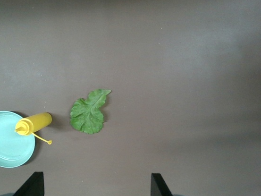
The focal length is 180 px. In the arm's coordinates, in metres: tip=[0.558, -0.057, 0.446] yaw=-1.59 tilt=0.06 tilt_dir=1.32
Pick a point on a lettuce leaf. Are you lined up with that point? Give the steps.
Lettuce leaf: pixel (88, 112)
Spot straight below the gripper: (114, 114)
Error right in the image ≈ -0.083 m
Error up in the image ≈ 0.011 m
Image right, in the arm's axes = (cos(yaw), sin(yaw)) = (cos(-1.59), sin(-1.59)) = (-0.019, -1.000)
Image up, in the arm's axes = (-sin(yaw), cos(yaw)) = (1.000, -0.019)
Move = error right × image right + error up × image up = -0.083 × (-0.019, -1.000) + 0.011 × (1.000, -0.019) = (0.013, 0.083) m
Goal = tip + move = (0.558, -0.057) + (0.013, 0.083) = (0.571, 0.026) m
Distance to move = √(0.013² + 0.083²) = 0.084 m
Lined up (within 0.02 m)? 0.084 ≥ 0.02, so no
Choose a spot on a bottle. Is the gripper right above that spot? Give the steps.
Bottle: pixel (33, 123)
Spot straight below the gripper: (114, 114)
Error right in the image ≈ -0.214 m
Error up in the image ≈ -0.004 m
Image right, in the arm's axes = (cos(yaw), sin(yaw)) = (cos(-1.59), sin(-1.59)) = (-0.019, -1.000)
Image up, in the arm's axes = (-sin(yaw), cos(yaw)) = (1.000, -0.019)
Move = error right × image right + error up × image up = -0.214 × (-0.019, -1.000) + (-0.004) × (1.000, -0.019) = (0.000, 0.214) m
Goal = tip + move = (0.558, -0.057) + (0.000, 0.214) = (0.558, 0.157) m
Distance to move = √(0.000² + 0.214²) = 0.214 m
Lined up (within 0.02 m)? 0.214 ≥ 0.02, so no
